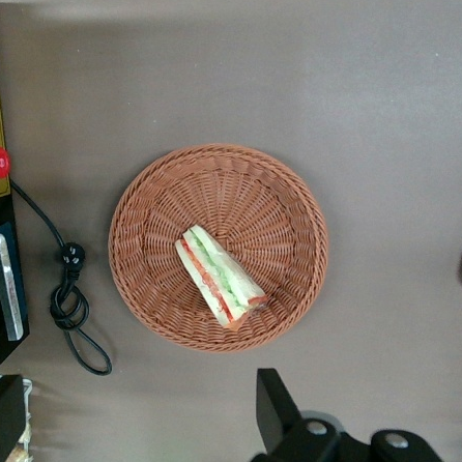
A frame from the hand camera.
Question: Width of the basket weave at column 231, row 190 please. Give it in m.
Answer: 0.290

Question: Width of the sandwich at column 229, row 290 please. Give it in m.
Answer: 0.060

